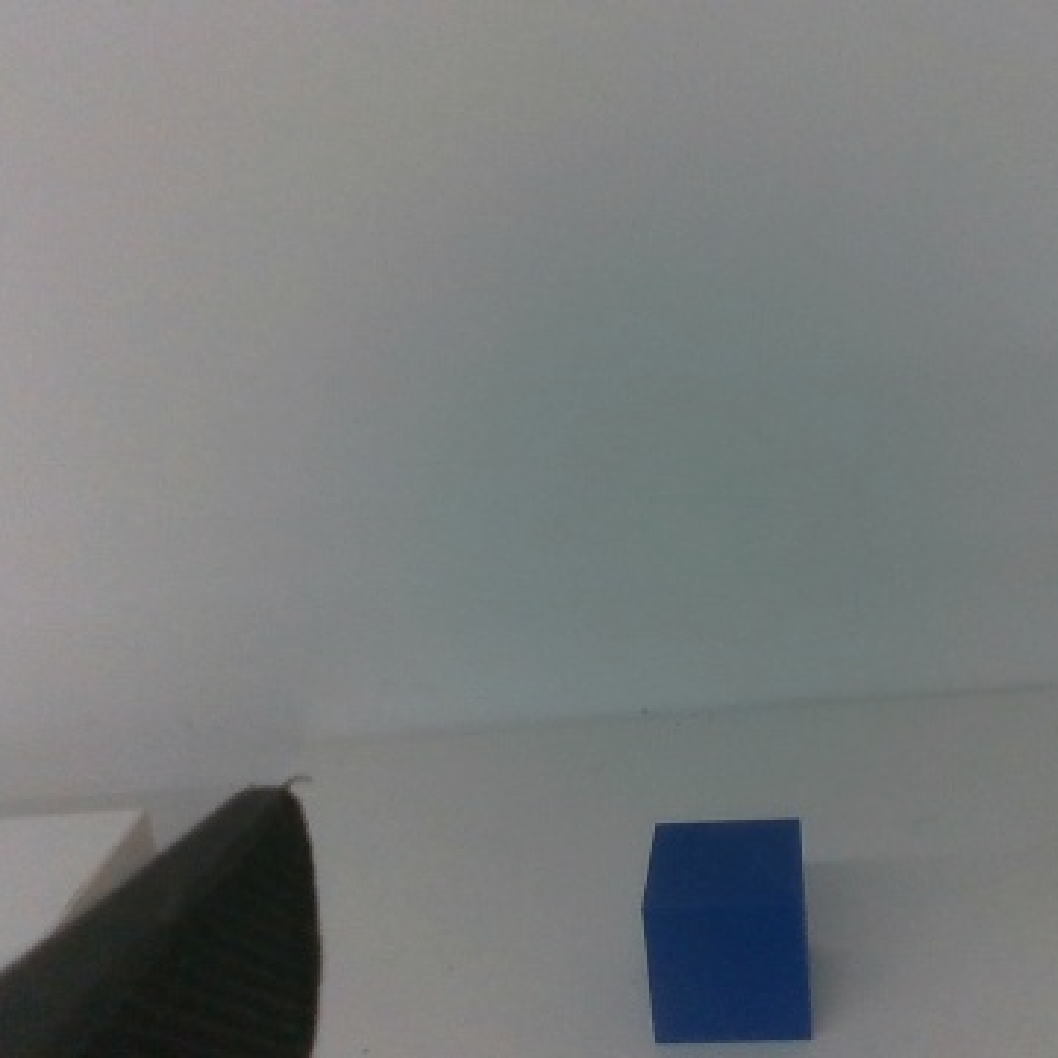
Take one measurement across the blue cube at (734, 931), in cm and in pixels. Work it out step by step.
True span ~ 5.0 cm
Edge pixels: (645, 935), (807, 929)
Span in pixels = sqrt((807 - 645)**2 + (935 - 929)**2) = 162 px
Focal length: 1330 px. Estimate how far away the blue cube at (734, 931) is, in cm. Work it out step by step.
Distance from the camera = focal length * true span / span in pixels = 1330 * 5.0 / 162 = 41.0 cm
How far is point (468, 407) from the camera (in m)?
0.613
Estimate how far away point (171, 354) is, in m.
0.605
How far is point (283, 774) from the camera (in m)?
0.652
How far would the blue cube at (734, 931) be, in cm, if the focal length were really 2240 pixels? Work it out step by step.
Distance from the camera = focal length * true span / span in pixels = 2240 * 5.0 / 162 = 69.1 cm
